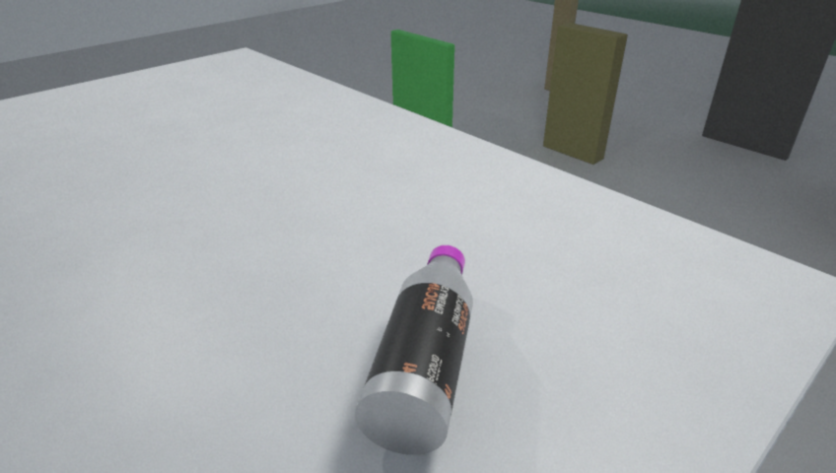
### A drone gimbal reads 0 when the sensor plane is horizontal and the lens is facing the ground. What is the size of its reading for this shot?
56°.

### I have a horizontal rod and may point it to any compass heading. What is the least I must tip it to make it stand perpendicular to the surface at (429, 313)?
82°.

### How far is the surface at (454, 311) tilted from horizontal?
44°.

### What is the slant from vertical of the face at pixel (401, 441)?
0°.

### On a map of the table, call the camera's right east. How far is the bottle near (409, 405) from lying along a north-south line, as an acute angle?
12°.

